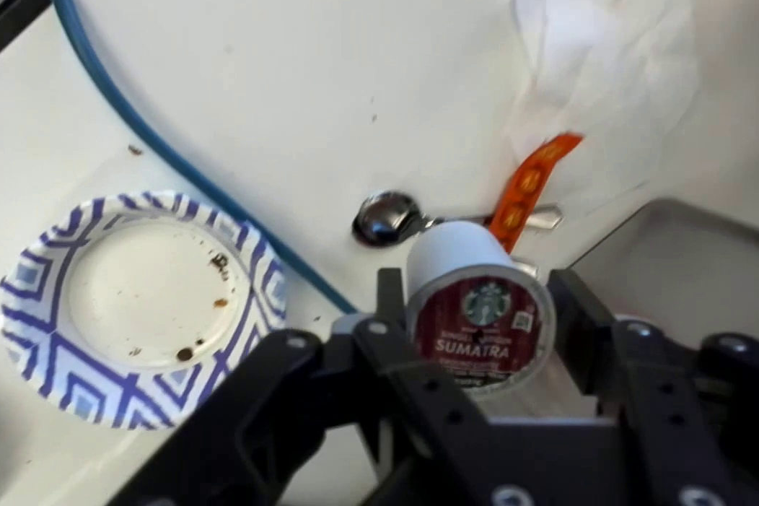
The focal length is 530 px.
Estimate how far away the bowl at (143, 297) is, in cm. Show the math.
Actual size ~ 14.7 cm
Opposite edges: (40, 394), (229, 216)
Size in the image = sqrt((229 - 40)**2 + (394 - 216)**2) = 260 px
Depth = focal length * actual size / size in the image = 530 * 14.7 / 260 = 30.0 cm
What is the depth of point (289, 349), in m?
0.11
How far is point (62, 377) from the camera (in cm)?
30.6
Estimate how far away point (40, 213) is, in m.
0.30
